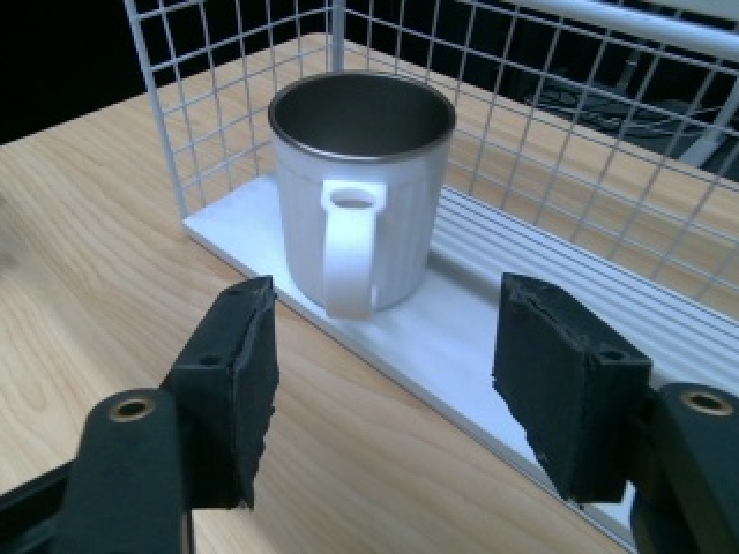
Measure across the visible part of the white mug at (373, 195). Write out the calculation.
True span ≈ 7.4 cm
Edges: (280, 195), (437, 195)
Apparent span = 437 − 280 = 157 px
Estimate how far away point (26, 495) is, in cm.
6.1
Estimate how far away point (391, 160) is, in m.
0.207
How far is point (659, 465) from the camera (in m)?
0.065
